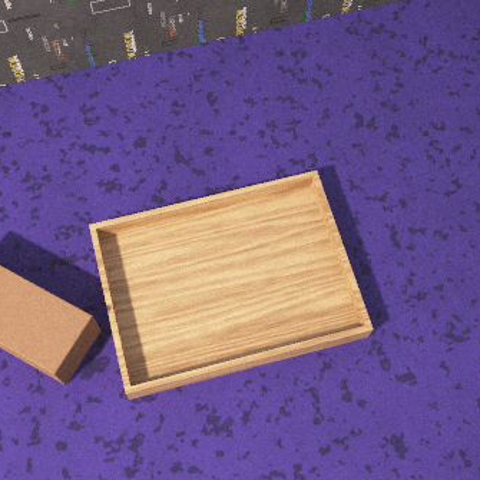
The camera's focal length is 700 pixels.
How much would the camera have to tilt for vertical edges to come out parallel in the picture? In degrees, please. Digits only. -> 66
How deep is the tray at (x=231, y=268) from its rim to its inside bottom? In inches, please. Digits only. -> 0.8
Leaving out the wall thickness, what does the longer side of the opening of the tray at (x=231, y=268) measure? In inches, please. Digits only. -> 8.1
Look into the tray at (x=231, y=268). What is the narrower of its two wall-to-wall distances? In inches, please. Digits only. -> 5.8
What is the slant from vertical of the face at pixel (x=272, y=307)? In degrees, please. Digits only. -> 90
